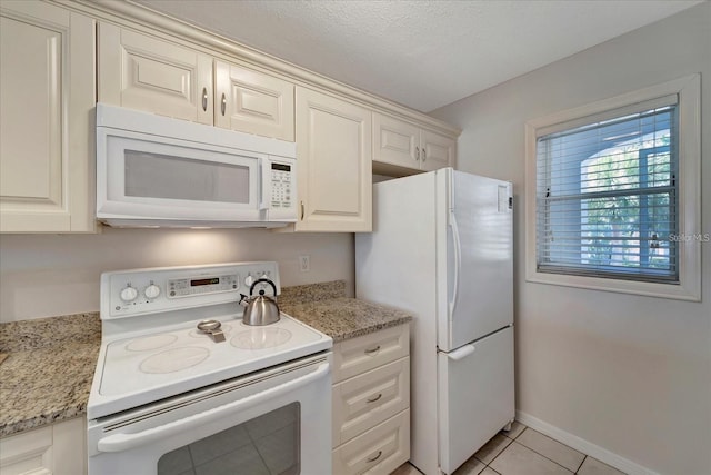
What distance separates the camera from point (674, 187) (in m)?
1.48

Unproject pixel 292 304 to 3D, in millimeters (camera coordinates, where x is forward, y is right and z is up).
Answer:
(1883, -399, -424)

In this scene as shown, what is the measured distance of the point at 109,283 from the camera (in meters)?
1.25

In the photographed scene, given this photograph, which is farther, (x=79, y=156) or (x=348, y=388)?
(x=348, y=388)

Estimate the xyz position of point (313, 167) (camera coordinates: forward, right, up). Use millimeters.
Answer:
(1602, -225, 379)

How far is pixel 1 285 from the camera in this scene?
3.87ft

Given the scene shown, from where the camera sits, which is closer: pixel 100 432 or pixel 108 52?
pixel 100 432

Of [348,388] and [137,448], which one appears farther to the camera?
[348,388]

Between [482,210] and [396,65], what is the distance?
1066mm

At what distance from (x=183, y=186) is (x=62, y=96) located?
46cm

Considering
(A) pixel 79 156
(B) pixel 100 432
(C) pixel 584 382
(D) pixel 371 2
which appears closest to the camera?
(B) pixel 100 432

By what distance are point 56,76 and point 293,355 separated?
129 centimetres

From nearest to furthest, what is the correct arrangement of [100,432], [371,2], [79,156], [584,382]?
1. [100,432]
2. [79,156]
3. [371,2]
4. [584,382]

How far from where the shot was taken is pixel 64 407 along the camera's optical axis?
2.64 feet

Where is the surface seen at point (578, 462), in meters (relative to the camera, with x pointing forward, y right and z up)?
(1.71, 1.29, -1.30)

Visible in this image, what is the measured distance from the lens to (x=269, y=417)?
1.09m

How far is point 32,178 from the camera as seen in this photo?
0.99m

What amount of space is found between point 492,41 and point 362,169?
1005mm

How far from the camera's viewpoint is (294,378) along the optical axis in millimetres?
1128

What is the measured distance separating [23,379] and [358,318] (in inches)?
49.3

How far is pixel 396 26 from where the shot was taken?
1.51 m

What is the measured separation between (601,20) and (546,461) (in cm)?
241

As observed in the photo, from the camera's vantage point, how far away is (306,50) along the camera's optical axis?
174 cm
